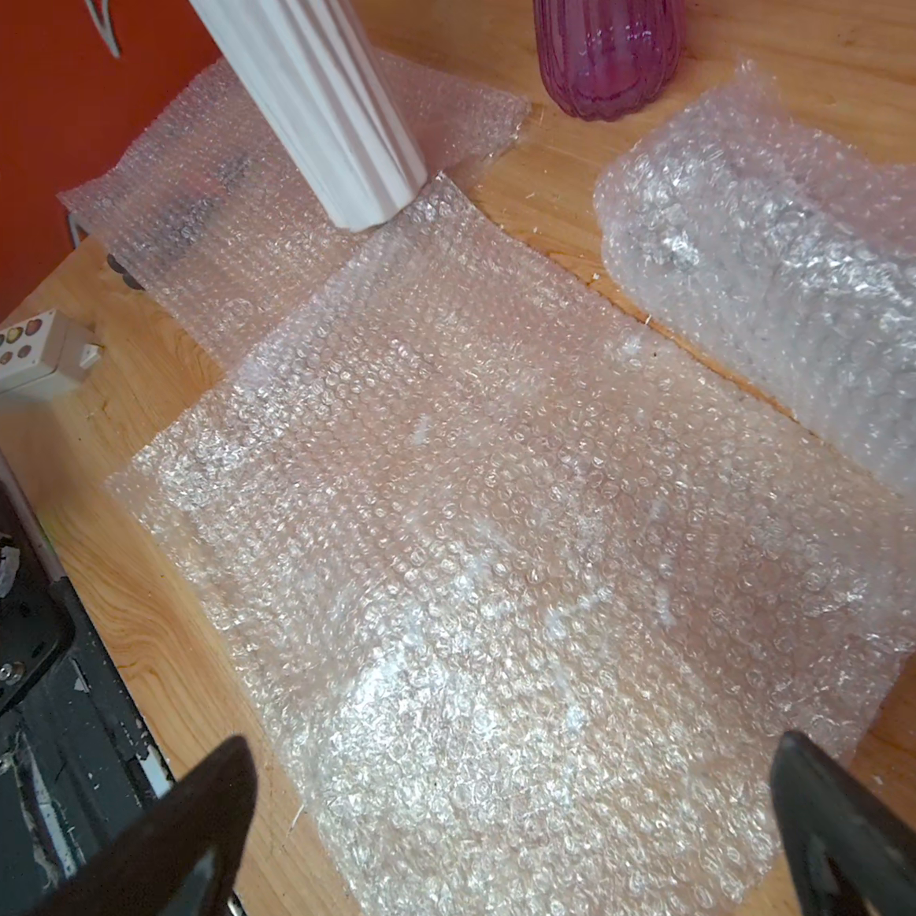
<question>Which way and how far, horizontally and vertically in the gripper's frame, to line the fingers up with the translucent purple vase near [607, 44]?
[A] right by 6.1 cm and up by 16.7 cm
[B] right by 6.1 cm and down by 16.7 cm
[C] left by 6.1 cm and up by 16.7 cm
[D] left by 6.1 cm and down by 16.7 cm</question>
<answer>A</answer>
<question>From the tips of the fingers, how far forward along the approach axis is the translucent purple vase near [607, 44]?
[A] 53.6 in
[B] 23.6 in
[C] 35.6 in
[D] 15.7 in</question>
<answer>D</answer>
